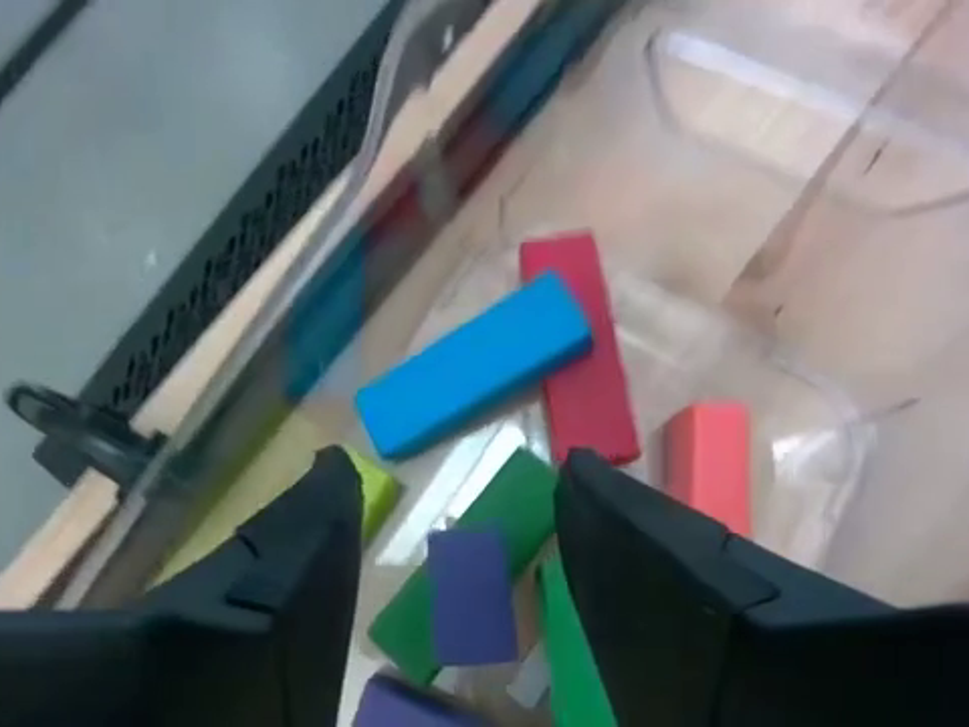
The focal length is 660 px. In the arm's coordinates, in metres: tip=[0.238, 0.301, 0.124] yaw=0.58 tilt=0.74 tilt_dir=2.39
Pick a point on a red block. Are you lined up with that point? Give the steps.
Red block: pixel (705, 433)
Going straight down, the gripper lands at: (498, 542)
Offset right in the image ≈ 0.059 m
Offset up in the image ≈ 0.026 m
Image right, in the arm's axes = (cos(yaw), sin(yaw)) = (cos(0.58), sin(0.58)) = (0.836, 0.548)
Image up, in the arm's axes = (-sin(yaw), cos(yaw)) = (-0.548, 0.836)
Move = offset right * image right + offset up * image up = 0.059 * (0.836, 0.548) + 0.026 * (-0.548, 0.836) = (0.035, 0.054) m
Target = tip + move = (0.238, 0.301) + (0.035, 0.054) = (0.273, 0.355) m
Distance to move = sqrt(0.035^2 + 0.054^2) = 0.064 m
Lined up (within 0.02 m)? 0.064 >= 0.02, so no
